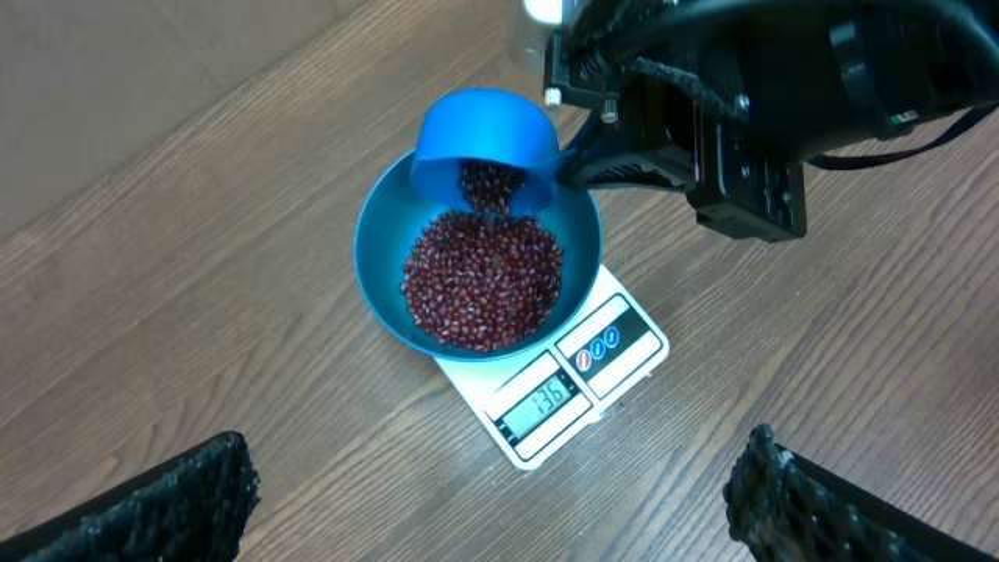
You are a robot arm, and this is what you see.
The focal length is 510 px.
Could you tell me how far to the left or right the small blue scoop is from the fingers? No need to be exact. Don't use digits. Left by nine millimetres
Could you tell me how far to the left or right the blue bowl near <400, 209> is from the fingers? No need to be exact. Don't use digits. Left by seventy-six millimetres
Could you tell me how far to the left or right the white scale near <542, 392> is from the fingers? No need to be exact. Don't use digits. Right by thirty-one millimetres
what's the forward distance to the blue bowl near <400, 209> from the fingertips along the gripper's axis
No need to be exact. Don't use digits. Two hundred ninety-six millimetres
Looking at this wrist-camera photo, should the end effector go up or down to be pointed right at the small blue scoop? Up
